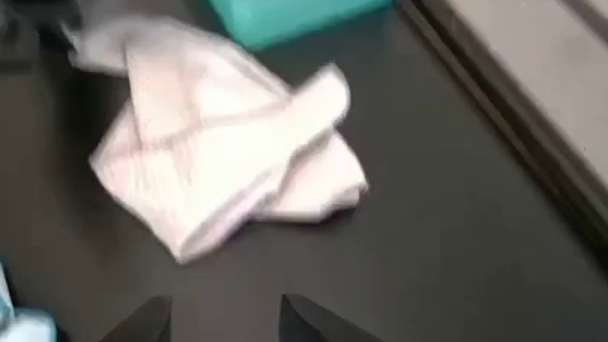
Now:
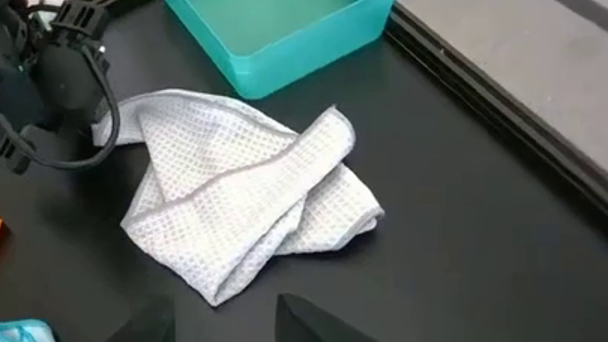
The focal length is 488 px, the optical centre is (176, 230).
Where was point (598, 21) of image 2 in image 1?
[588, 22]
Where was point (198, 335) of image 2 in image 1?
[163, 290]
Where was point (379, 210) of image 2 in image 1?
[363, 185]
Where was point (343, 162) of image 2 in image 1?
[334, 128]
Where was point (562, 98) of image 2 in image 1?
[540, 94]
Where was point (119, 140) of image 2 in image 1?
[100, 66]
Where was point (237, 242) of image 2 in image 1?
[213, 197]
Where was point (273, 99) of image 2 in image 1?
[269, 47]
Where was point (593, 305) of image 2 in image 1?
[556, 305]
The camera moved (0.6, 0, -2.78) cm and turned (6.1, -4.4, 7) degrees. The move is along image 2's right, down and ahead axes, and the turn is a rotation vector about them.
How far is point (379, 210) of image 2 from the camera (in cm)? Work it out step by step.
Match in image 1: (363, 185)
Lens distortion: small
Without the rotation = (363, 185) rotated by (-6.1, 4.4, -7) degrees = (402, 211)
Disparity in x = 402 - 379 = 23 px
Pixels from centre = 402 - 176 = 226 px
Depth = (focal length × move right - pixels from centre × move ahead) / disparity = (488 × 0.6 - 226 × (-2.78)) / 23 = (292.8 - (-628.28)) / 23 = 921.08 / 23 = 40.0 cm
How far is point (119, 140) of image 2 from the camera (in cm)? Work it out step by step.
Match in image 1: (100, 66)
Lens distortion: small
Without the rotation = (100, 66) rotated by (-6.1, 4.4, -7) degrees = (124, 131)
Disparity in y = 131 - 140 = -9 px, too small to triangulate
Depth ≈ 51.5 cm
